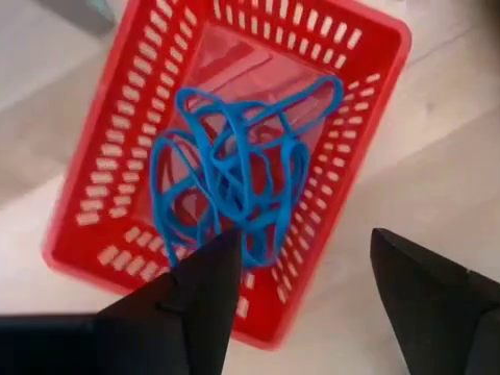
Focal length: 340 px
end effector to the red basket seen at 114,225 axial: 6.5 cm
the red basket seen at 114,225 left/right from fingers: left by 9.8 cm
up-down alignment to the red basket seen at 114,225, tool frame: down by 2.7 cm
